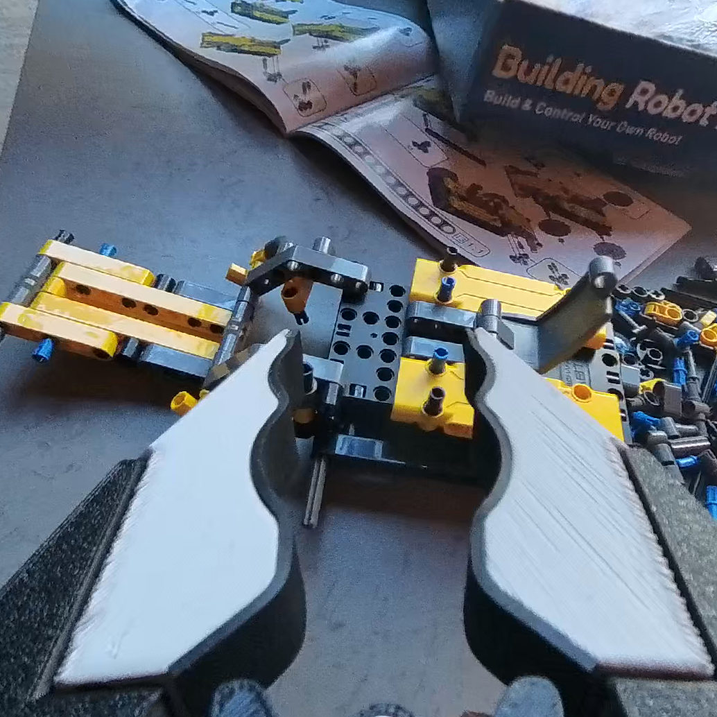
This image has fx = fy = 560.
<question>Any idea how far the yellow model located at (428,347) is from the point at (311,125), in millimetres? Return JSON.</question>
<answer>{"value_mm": 176}</answer>
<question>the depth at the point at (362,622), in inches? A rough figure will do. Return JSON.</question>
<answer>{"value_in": 6}</answer>
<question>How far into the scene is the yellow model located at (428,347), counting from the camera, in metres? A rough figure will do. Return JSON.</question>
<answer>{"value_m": 0.19}</answer>
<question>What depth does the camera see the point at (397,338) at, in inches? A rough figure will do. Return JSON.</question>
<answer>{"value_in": 8}</answer>
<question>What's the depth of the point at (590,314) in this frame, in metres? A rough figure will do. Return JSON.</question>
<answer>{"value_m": 0.16}</answer>
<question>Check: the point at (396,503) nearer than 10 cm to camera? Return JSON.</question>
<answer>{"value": false}</answer>
